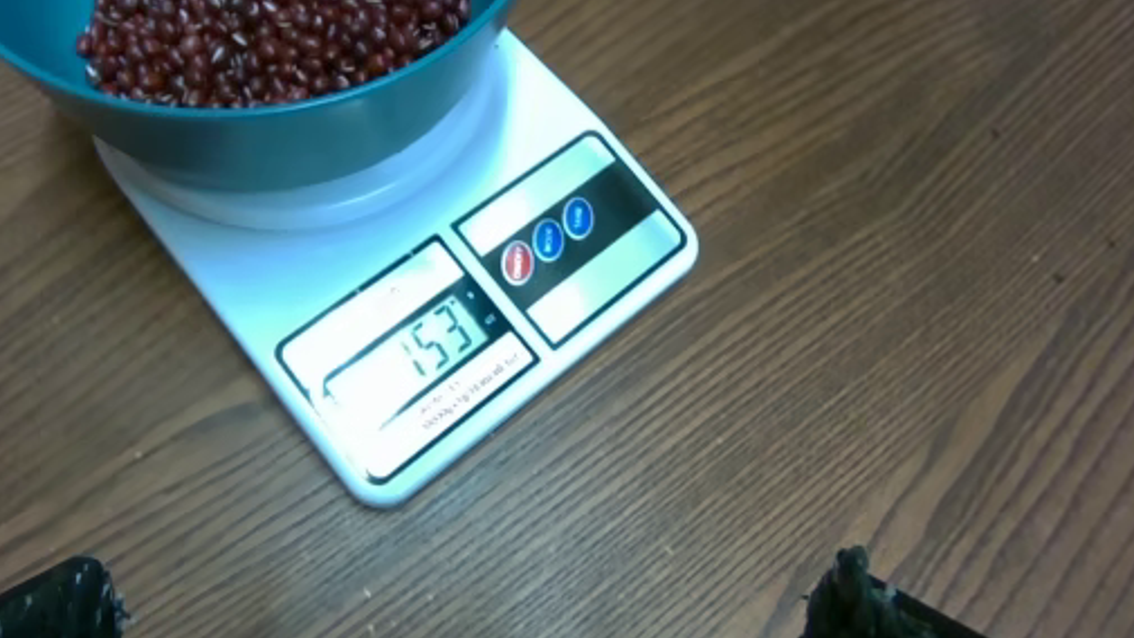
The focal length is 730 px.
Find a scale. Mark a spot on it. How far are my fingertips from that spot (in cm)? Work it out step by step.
Where the fingertips would meet: at (468, 602), depth ≈ 9.5 cm
Scale: at (414, 286), depth ≈ 24.2 cm
Ahead = object depth - fingertip depth = 24.2 - 9.5 = 14.7 cm
Right of the fingertips ≈ -1.9 cm
Down from the fingertips ≈ -5.3 cm
Distance = √(ahead² + right² + down²) = √(14.7² + (-1.9)² + (-5.3)²) = 15.7 cm
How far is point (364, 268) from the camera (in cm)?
24.2
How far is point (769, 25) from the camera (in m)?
0.321
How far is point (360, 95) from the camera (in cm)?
16.9
